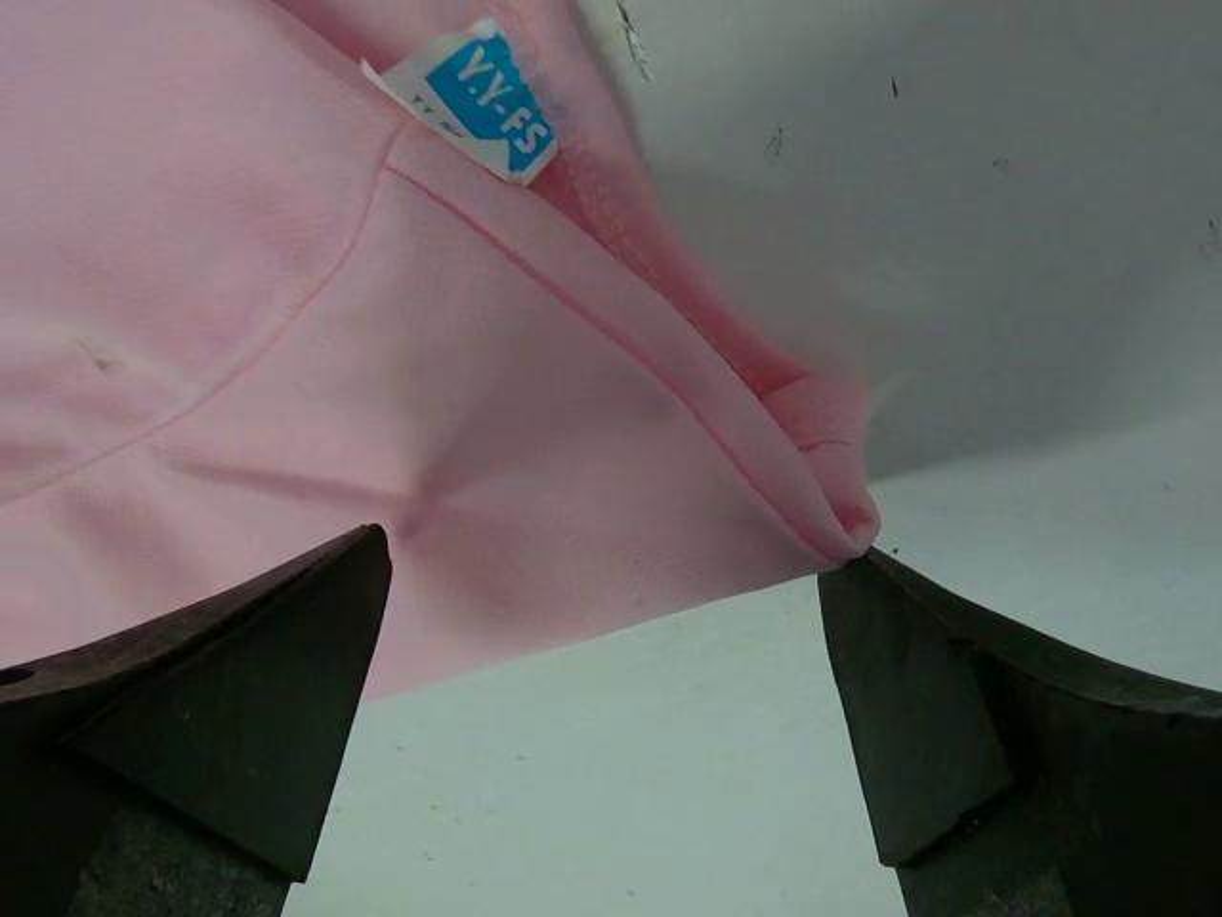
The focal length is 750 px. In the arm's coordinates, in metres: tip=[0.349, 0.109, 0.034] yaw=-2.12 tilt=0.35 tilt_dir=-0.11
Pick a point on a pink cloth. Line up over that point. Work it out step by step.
Pink cloth: at (291, 325)
Spot straight below the gripper: (601, 541)
Gap right in the image: about -0.064 m
Gap up in the image: about 0.038 m
Image right, in the arm's axes = (cos(yaw), sin(yaw)) = (cos(-2.12), sin(-2.12)) = (-0.522, -0.853)
Image up, in the arm's axes = (-sin(yaw), cos(yaw)) = (0.853, -0.522)
Move = gap right * image right + gap up * image up = -0.064 * (-0.522, -0.853) + 0.038 * (0.853, -0.522) = (0.066, 0.035) m
New position = tip + move = (0.349, 0.109) + (0.066, 0.035) = (0.415, 0.144) m
Length of the move = sqrt(0.066^2 + 0.035^2) = 0.075 m
Lined up before moving (within 0.02 m)? 0.075 >= 0.02, so no
